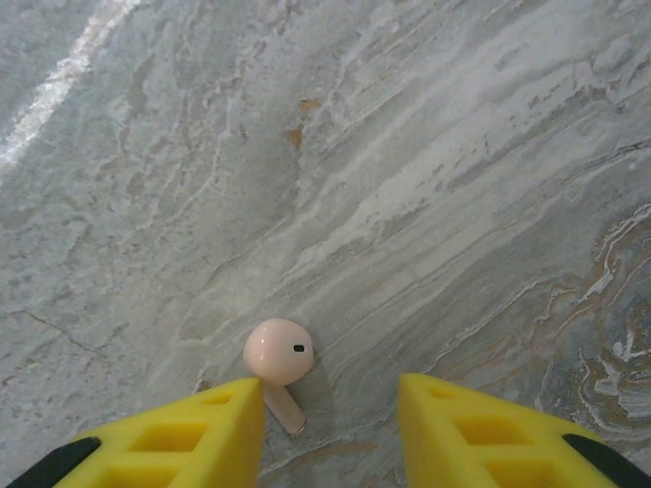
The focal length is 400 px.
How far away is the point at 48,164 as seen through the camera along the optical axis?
0.09 metres

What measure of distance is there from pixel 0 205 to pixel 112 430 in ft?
0.19

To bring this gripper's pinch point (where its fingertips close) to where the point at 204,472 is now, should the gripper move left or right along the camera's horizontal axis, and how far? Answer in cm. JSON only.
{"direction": "left", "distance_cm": 1.8}

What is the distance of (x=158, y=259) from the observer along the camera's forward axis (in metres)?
0.09

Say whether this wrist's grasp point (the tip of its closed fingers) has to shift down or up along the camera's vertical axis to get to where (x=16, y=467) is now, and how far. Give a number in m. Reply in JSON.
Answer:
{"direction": "down", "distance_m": 0.022}

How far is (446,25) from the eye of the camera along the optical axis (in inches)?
3.49

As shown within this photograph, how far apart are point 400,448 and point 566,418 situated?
0.05 meters

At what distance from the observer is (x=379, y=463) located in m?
0.11

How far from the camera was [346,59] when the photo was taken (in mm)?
88

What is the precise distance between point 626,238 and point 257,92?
0.10m

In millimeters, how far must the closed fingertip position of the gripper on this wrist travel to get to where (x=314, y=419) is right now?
20

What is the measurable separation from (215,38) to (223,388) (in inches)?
2.94

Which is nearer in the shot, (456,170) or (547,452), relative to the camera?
(547,452)

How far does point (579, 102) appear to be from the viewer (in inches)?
3.77

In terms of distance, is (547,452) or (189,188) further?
(189,188)

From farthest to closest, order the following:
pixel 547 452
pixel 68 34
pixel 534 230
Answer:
pixel 534 230 → pixel 68 34 → pixel 547 452

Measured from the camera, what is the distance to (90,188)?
3.49 inches

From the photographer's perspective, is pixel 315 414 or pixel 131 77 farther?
pixel 315 414

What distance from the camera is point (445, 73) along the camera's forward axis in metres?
0.09

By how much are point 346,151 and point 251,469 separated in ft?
0.24

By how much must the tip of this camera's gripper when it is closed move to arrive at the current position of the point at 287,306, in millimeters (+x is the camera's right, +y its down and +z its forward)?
(-11, -20, 7)

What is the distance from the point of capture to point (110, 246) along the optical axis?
0.09 meters

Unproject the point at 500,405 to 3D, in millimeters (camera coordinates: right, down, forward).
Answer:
(32, 30, 73)

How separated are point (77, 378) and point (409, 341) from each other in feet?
0.28

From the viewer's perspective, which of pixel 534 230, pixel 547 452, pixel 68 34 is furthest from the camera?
pixel 534 230

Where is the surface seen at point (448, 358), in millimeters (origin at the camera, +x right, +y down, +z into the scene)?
(33, 31, 108)

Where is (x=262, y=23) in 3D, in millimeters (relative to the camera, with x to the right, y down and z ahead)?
(-14, -47, 85)
